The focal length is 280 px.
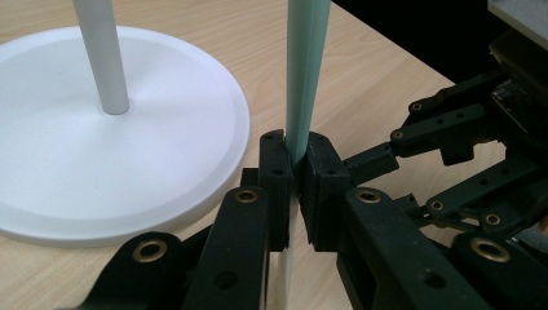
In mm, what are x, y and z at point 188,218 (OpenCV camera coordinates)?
(-58, 43, 188)

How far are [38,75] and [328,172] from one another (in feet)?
0.80

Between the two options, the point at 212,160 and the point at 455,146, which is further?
the point at 212,160

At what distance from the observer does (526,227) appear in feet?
0.40

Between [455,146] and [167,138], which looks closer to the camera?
[455,146]

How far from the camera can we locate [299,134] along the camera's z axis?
0.09 metres

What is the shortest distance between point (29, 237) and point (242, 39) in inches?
10.69

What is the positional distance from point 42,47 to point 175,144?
5.67 inches

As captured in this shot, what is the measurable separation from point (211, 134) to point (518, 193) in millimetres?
191

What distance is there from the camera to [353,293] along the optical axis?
2.90 inches

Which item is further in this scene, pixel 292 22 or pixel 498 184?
pixel 498 184

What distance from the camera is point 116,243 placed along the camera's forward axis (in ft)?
0.55

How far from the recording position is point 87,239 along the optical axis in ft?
0.52

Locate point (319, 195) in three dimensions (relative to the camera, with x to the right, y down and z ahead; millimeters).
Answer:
(13, 12, 82)

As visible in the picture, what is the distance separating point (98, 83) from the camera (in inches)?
7.47

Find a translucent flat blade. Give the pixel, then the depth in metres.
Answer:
(306, 78), 0.072 metres

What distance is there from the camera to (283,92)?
0.29 meters

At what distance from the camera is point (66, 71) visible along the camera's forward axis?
0.727 feet
